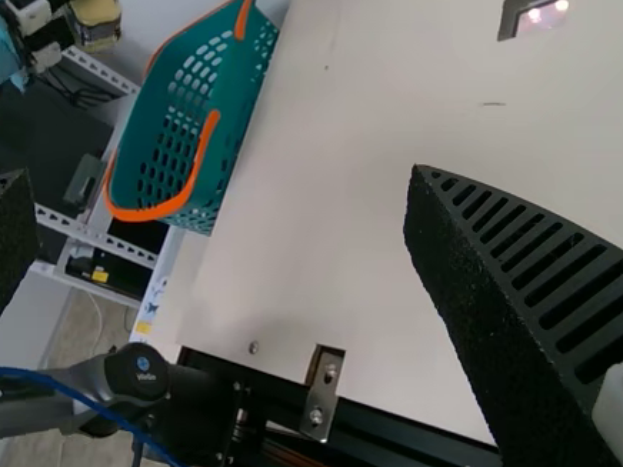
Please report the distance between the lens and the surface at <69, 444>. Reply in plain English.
The depth is 2322 mm.
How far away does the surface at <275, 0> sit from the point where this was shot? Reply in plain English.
I'd estimate 1055 mm.
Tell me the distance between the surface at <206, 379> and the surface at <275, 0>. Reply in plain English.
755 mm or so.
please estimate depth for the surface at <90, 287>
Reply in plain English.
Close to 1604 mm.
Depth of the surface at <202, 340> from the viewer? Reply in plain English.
Roughly 683 mm.
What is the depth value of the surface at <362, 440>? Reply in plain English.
Roughly 497 mm from the viewpoint.
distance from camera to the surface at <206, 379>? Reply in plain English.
Estimated at 610 mm.
